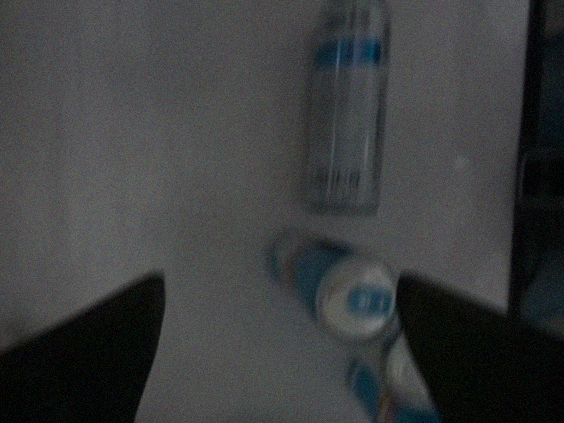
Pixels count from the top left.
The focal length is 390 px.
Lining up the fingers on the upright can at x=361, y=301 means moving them 5.3 centimetres to the right and 5.5 centimetres down.
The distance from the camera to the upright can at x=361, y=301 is 20.7 centimetres.
